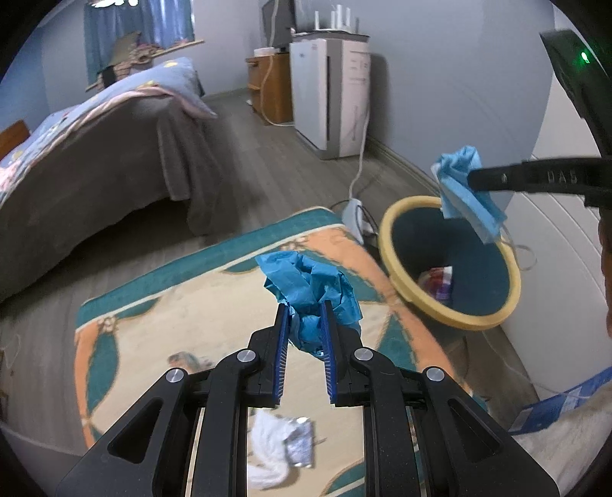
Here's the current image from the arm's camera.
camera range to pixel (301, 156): 104.9 cm.
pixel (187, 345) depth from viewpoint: 25.7 cm.
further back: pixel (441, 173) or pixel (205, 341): Pixel (205, 341).
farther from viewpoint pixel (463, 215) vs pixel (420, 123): Pixel (420, 123).
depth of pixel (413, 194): 84.6 cm.
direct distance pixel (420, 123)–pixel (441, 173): 77.4 cm.
